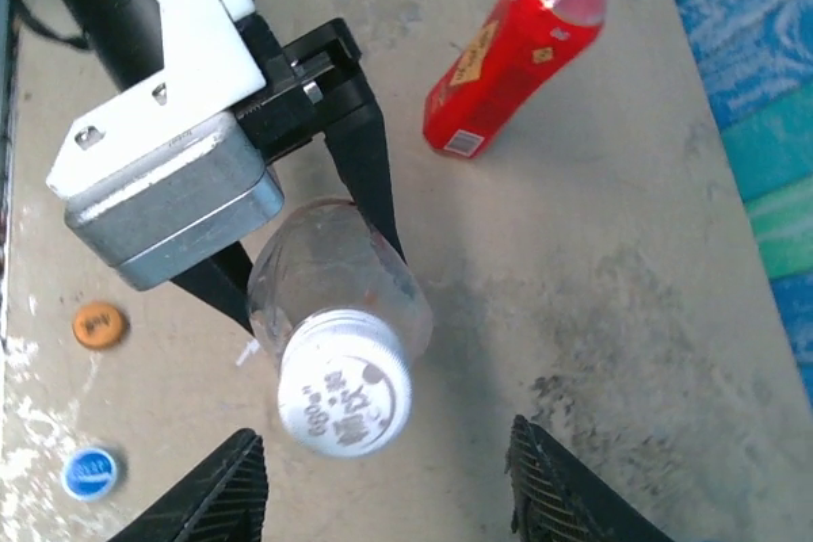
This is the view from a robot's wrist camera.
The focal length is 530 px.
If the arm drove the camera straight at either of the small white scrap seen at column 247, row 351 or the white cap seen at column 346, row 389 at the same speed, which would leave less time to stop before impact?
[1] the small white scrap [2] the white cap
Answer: 2
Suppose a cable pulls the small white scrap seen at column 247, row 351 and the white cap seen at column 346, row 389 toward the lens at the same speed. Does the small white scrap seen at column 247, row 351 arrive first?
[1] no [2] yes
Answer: 1
